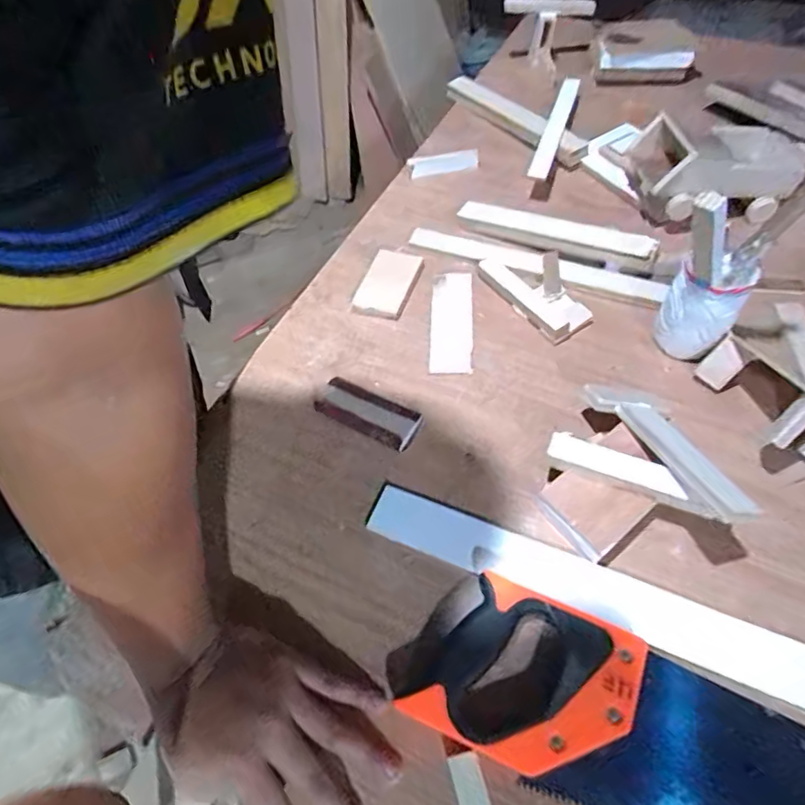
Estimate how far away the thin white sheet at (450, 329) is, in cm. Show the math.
Edge pixels: (454, 271), (451, 374)
Real size ≈ 11.0 cm
Apparent size = √((454 - 451)² + (374 - 271)²) = 103 px
Focal length ≈ 530 px
Depth = focal length · real size / apparent size = 530 · 11.0 / 103 = 56.6 cm
